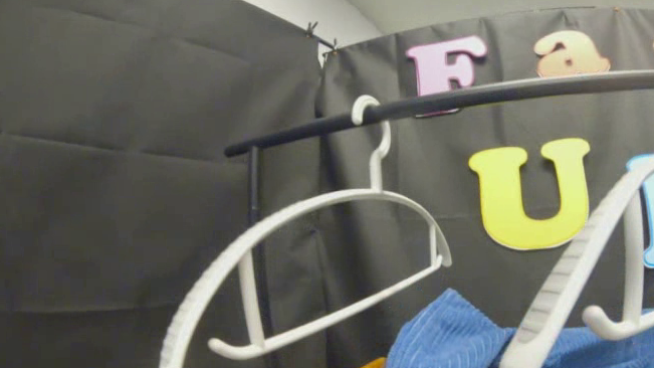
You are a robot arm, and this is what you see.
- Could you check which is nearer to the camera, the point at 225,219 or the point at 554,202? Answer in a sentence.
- From the camera's viewpoint, the closer of the point at 225,219 and the point at 554,202 is the point at 554,202.
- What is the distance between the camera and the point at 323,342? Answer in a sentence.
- The point at 323,342 has a depth from the camera of 91.4cm.
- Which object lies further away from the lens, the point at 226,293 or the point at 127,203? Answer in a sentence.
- Of the point at 226,293 and the point at 127,203, the more distant from the viewpoint is the point at 226,293.
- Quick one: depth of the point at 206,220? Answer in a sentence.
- The point at 206,220 is at a depth of 83.0cm.
